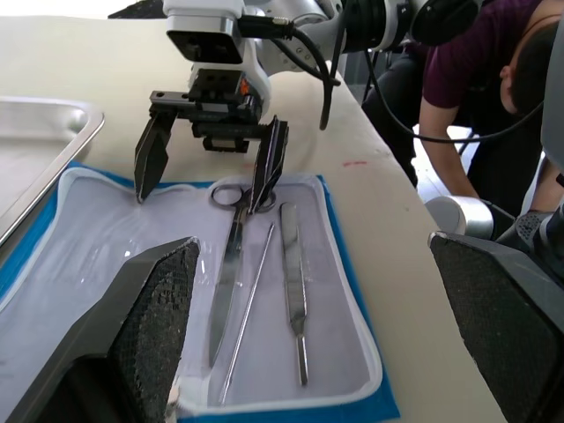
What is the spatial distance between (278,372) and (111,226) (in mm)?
132

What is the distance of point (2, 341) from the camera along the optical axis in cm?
14.5

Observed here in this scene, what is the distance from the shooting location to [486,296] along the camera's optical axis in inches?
2.94

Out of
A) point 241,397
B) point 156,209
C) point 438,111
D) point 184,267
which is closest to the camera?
point 184,267

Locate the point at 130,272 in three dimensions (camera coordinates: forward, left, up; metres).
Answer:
(0.072, 0.031, -0.013)

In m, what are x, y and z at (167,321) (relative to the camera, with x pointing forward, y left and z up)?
(0.075, 0.025, -0.024)

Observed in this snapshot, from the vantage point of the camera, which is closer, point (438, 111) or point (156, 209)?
point (156, 209)

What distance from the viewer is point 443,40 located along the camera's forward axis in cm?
31.4

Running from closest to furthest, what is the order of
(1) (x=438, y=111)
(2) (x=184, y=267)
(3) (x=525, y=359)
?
1. (3) (x=525, y=359)
2. (2) (x=184, y=267)
3. (1) (x=438, y=111)

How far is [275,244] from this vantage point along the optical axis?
7.84 inches

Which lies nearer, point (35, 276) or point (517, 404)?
point (517, 404)

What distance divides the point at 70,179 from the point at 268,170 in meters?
0.125

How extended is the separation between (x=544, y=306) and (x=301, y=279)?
125 mm

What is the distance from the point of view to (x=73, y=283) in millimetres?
172

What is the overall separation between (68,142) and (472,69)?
839mm

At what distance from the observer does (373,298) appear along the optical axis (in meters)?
0.170

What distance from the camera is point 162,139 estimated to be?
9.85 inches

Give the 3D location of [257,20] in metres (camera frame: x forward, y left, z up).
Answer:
(0.195, 0.014, 0.108)

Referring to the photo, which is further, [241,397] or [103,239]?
[103,239]

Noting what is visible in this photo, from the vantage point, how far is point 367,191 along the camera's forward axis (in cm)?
24.3

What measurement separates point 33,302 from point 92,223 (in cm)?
5.7

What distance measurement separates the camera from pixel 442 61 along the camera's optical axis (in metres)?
0.799

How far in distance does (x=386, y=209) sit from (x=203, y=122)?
0.145 meters
